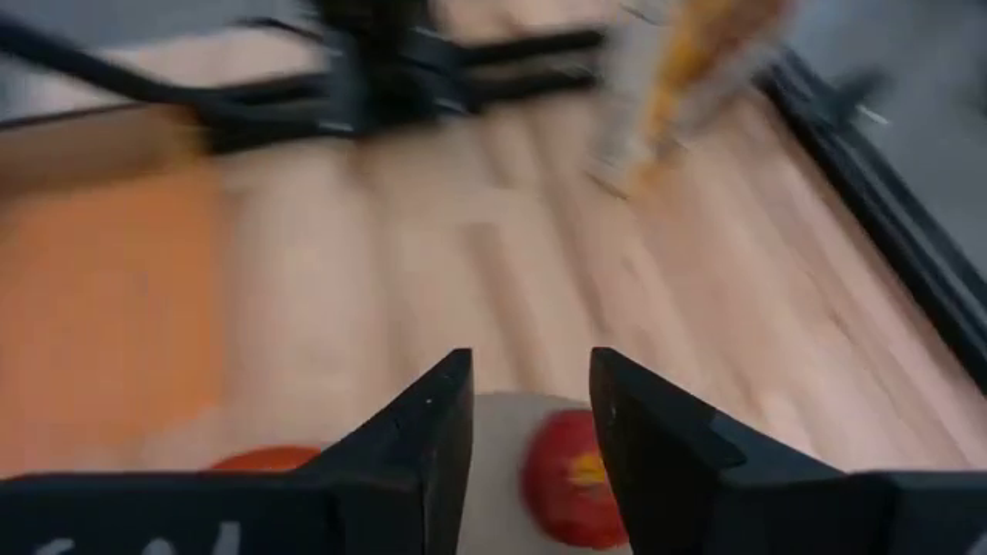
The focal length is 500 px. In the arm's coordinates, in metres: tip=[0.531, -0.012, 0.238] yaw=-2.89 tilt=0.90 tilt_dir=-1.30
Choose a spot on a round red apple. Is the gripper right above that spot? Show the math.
Round red apple: at (563, 478)
Going straight down, the gripper lands at: (518, 493)
Error right in the image ≈ 0.022 m
Error up in the image ≈ 0.004 m
Image right, in the arm's axes = (cos(yaw), sin(yaw)) = (cos(-2.89), sin(-2.89)) = (-0.969, -0.249)
Image up, in the arm's axes = (-sin(yaw), cos(yaw)) = (0.249, -0.969)
Move = error right × image right + error up × image up = 0.022 × (-0.969, -0.249) + 0.004 × (0.249, -0.969) = (-0.020, -0.009) m
Target = tip + move = (0.531, -0.012) + (-0.020, -0.009) = (0.511, -0.021) m
Length of the move = √((-0.020)² + (-0.009)²) = 0.022 m
Lined up (within 0.02 m)? 0.022 ≥ 0.02, so no
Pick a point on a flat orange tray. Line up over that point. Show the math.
Flat orange tray: at (93, 309)
Going straight down, the gripper lands at: (518, 493)
Error right in the image ≈ -0.325 m
Error up in the image ≈ 0.139 m
Image right, in the arm's axes = (cos(yaw), sin(yaw)) = (cos(-2.89), sin(-2.89)) = (-0.969, -0.249)
Image up, in the arm's axes = (-sin(yaw), cos(yaw)) = (0.249, -0.969)
Move = error right × image right + error up × image up = -0.325 × (-0.969, -0.249) + 0.139 × (0.249, -0.969) = (0.350, -0.054) m
Target = tip + move = (0.531, -0.012) + (0.350, -0.054) = (0.881, -0.066) m
Length of the move = √(0.350² + (-0.054)²) = 0.354 m
Already lined up (within 0.02 m)? 0.354 ≥ 0.02, so no
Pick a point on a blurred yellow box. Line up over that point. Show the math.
Blurred yellow box: at (696, 70)
Going straight down, the gripper lands at: (518, 493)
Error right in the image ≈ 0.140 m
Error up in the image ≈ 0.286 m
Image right, in the arm's axes = (cos(yaw), sin(yaw)) = (cos(-2.89), sin(-2.89)) = (-0.969, -0.249)
Image up, in the arm's axes = (-sin(yaw), cos(yaw)) = (0.249, -0.969)
Move = error right × image right + error up × image up = 0.140 × (-0.969, -0.249) + 0.286 × (0.249, -0.969) = (-0.064, -0.312) m
Target = tip + move = (0.531, -0.012) + (-0.064, -0.312) = (0.467, -0.324) m
Length of the move = √((-0.064)² + (-0.312)²) = 0.318 m
Already lined up (within 0.02 m)? 0.318 ≥ 0.02, so no
